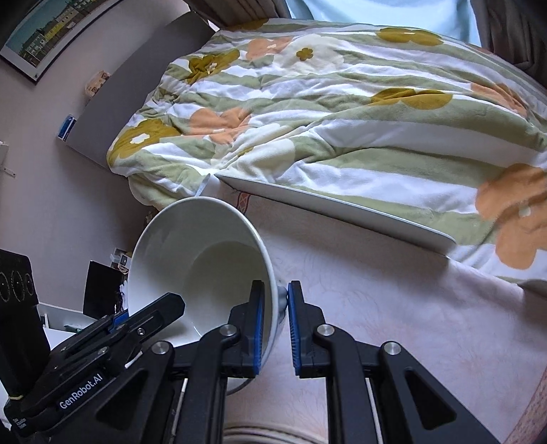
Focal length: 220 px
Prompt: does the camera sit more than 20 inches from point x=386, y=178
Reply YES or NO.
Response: NO.

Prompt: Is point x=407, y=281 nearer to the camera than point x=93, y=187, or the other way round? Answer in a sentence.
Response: Weighing point x=93, y=187 against point x=407, y=281 for camera distance, the nearer is point x=407, y=281.

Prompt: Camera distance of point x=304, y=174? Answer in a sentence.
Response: From where the picture was taken, point x=304, y=174 is about 18 inches away.

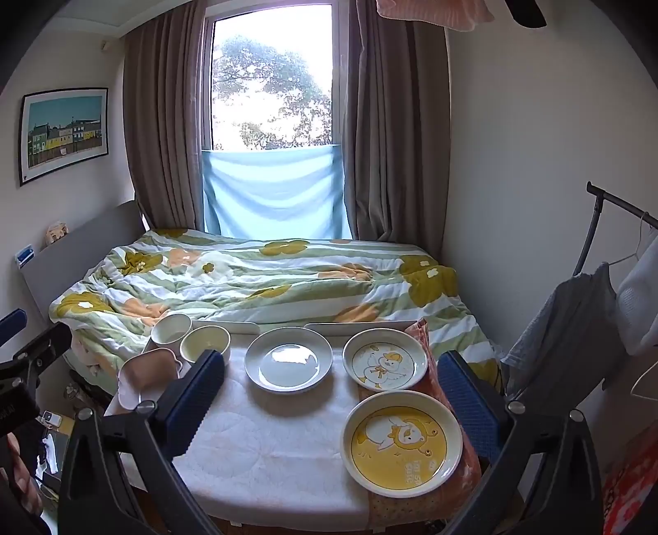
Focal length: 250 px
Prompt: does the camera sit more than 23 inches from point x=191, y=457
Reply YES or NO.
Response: NO.

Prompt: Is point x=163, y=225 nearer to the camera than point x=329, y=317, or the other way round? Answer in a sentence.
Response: Weighing point x=329, y=317 against point x=163, y=225 for camera distance, the nearer is point x=329, y=317.

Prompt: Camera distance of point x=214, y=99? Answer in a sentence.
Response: From where the picture was taken, point x=214, y=99 is about 54 inches away.

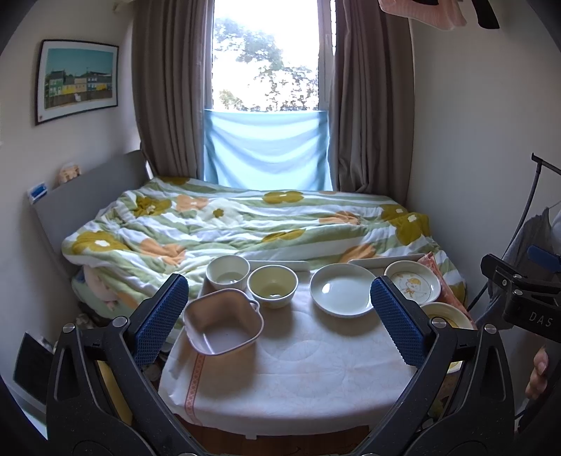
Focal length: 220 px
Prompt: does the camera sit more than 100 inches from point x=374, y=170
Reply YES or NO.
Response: NO.

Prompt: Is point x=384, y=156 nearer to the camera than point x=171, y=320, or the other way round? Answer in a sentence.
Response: Weighing point x=171, y=320 against point x=384, y=156 for camera distance, the nearer is point x=171, y=320.

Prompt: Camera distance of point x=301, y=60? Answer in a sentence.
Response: From where the picture was taken, point x=301, y=60 is about 58 inches away.

